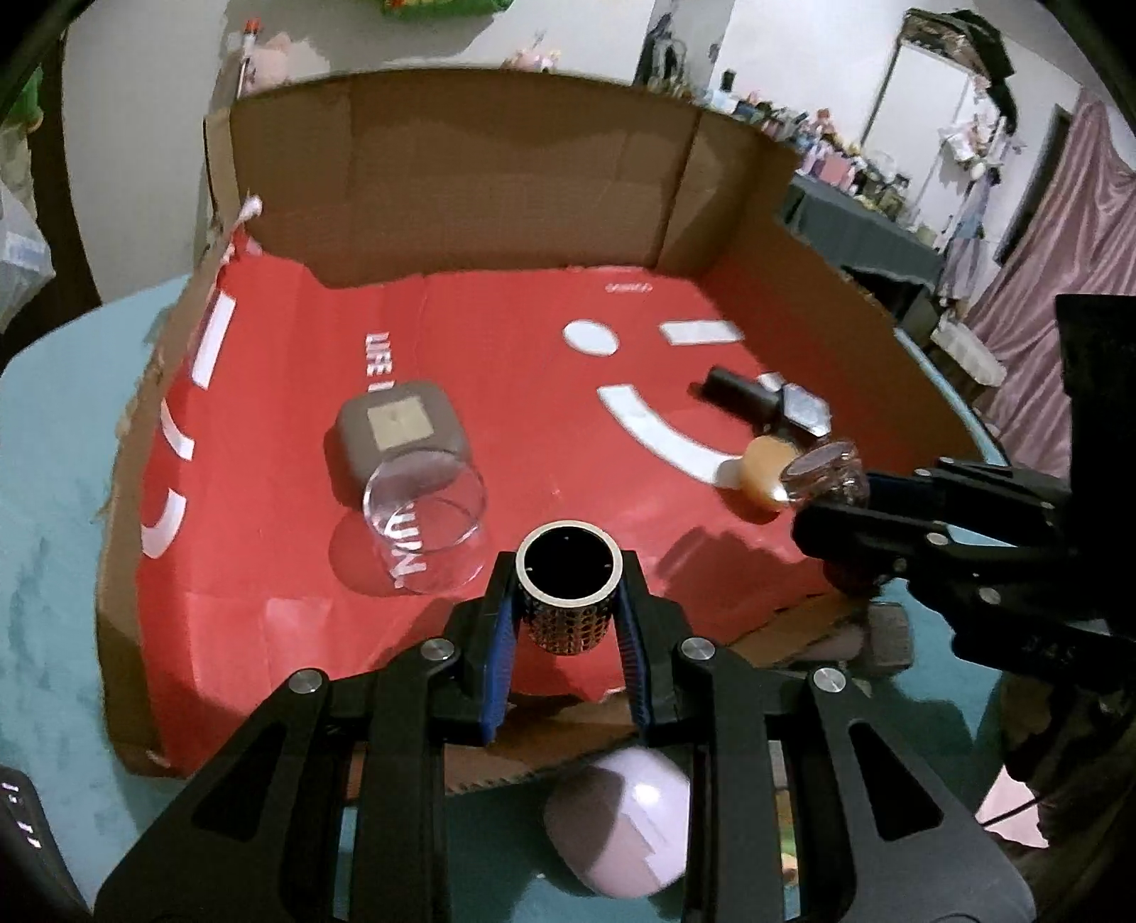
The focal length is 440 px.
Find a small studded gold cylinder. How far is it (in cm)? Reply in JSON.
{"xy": [569, 565], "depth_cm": 11.5}
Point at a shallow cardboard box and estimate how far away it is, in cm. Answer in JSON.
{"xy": [380, 177], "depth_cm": 19.4}
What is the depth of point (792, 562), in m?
0.177
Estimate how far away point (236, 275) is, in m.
0.166
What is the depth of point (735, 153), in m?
0.243
